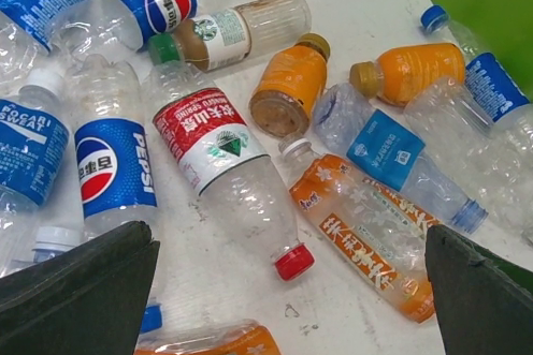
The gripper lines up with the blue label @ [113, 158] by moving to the left.
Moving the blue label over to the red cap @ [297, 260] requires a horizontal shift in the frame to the right.
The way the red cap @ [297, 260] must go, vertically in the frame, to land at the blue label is up.
